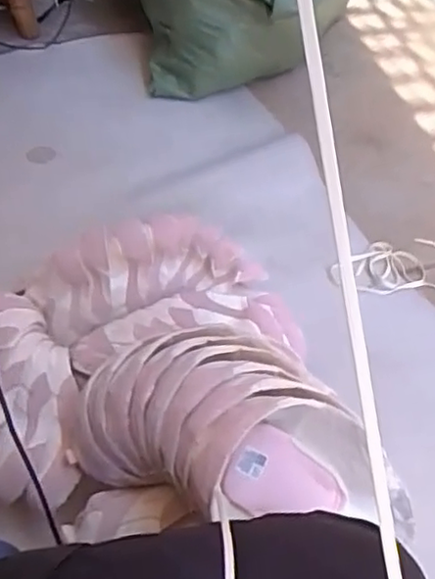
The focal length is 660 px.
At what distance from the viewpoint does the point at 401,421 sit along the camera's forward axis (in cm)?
88.4

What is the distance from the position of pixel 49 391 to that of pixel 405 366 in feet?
1.580

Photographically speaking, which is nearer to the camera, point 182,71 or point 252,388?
point 252,388

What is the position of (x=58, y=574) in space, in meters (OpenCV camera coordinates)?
(-0.091, 0.165, 0.411)

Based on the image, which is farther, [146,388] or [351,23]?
[351,23]

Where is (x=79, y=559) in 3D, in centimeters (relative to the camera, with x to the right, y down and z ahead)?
(-8.2, 16.5, 42.9)

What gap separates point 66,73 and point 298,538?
1199mm

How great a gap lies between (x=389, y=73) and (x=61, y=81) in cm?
71.2

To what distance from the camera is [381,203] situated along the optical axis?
116.8 centimetres

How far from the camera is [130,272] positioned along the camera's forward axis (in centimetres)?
86.9

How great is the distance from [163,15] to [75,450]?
92.8 centimetres

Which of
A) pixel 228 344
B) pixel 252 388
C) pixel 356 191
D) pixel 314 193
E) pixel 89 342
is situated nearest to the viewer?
pixel 252 388

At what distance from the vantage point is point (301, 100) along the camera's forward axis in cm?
141.4

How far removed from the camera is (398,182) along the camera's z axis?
1.187m

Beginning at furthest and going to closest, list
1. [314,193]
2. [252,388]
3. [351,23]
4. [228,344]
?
1. [351,23]
2. [314,193]
3. [228,344]
4. [252,388]

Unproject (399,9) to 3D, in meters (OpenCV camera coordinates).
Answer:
(0.462, -0.715, 1.583)

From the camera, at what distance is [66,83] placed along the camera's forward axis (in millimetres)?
1416

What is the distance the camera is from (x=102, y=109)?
4.550ft

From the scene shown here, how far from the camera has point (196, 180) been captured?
1.137 metres

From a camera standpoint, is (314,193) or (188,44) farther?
(188,44)

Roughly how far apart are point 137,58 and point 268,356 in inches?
36.81

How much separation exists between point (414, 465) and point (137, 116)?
89.1cm

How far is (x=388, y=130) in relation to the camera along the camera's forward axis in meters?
1.256
